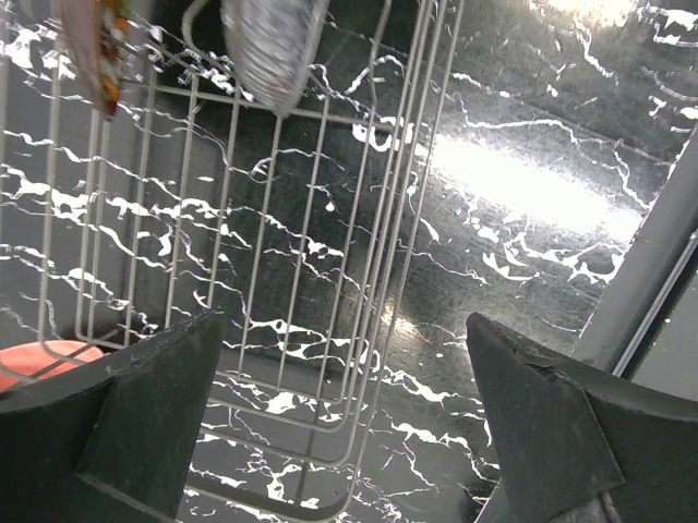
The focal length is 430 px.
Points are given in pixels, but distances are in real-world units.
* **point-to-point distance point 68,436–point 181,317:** 28.1 centimeters
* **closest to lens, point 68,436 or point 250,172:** Point 68,436
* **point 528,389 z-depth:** 10.0 centimeters
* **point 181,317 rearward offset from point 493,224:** 4.4 centimeters
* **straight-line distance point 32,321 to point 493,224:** 37.9 centimeters
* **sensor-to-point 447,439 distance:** 31.8 centimeters
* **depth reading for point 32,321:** 35.5 centimeters
